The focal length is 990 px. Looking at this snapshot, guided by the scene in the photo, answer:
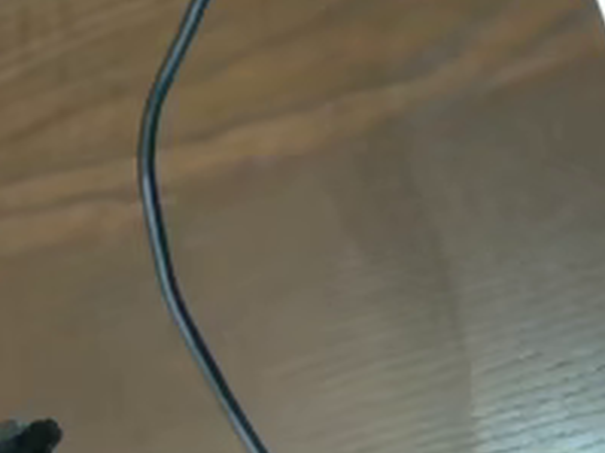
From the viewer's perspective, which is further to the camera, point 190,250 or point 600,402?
point 190,250

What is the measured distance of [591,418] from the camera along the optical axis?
0.369m

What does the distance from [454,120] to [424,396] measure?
11.0 centimetres

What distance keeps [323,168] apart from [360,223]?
1.06 inches

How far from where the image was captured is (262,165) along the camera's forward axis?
42.0cm

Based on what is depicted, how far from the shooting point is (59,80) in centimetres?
46.1

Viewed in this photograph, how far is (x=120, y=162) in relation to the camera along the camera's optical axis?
0.451 metres

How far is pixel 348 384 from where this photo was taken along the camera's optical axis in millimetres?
413

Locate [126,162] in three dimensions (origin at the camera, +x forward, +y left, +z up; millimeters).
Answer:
(450, 73, 29)

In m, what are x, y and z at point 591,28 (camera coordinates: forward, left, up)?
(0.351, -0.107, 0.073)

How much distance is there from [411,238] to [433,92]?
58 millimetres

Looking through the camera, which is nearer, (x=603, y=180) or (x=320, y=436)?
(x=603, y=180)

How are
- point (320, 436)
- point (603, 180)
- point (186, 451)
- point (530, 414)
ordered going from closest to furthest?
point (603, 180), point (530, 414), point (320, 436), point (186, 451)

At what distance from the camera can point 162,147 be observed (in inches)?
17.34

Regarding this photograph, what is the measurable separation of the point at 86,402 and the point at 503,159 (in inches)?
8.65

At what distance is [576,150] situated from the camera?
0.359 metres

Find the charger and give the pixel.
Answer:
[150,193]

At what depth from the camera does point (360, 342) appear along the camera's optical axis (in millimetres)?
409
